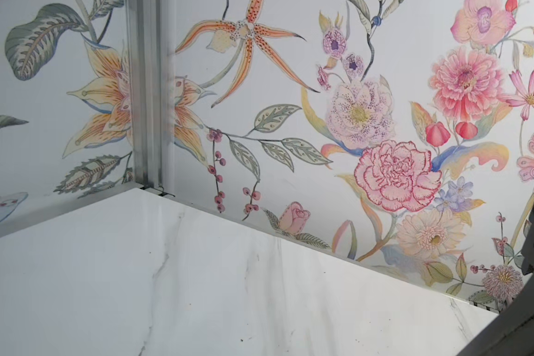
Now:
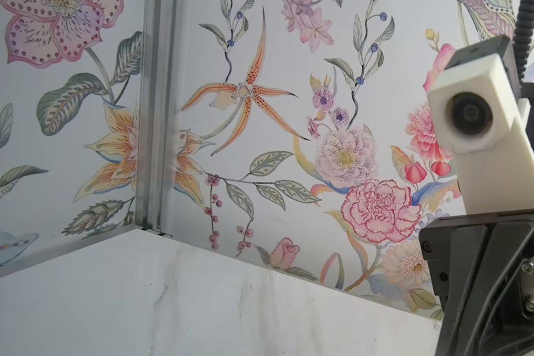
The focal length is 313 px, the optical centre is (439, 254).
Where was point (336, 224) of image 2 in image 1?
[348, 189]
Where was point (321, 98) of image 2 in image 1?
[332, 42]
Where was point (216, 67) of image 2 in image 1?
[212, 0]
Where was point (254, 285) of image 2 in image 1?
[262, 255]
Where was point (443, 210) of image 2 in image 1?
[467, 178]
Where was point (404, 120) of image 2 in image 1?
[427, 72]
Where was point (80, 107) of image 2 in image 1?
[57, 46]
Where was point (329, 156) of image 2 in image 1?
[341, 112]
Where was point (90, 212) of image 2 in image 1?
[84, 168]
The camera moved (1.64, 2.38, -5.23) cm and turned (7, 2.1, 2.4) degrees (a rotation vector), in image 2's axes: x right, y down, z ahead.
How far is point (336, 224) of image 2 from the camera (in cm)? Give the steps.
Match in image 1: (348, 189)
Lens distortion: small
Corrected for the turn = (348, 189) rotated by (-7, -2.1, -2.4) degrees = (335, 232)
Shift in y = 232 - 224 = 8 px, too small to triangulate
Depth by eye: about 65.3 cm
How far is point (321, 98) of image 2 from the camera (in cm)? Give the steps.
Match in image 1: (332, 42)
Lens distortion: small, but non-square pixels can throw off triangulation
Depth by eye: about 57.5 cm
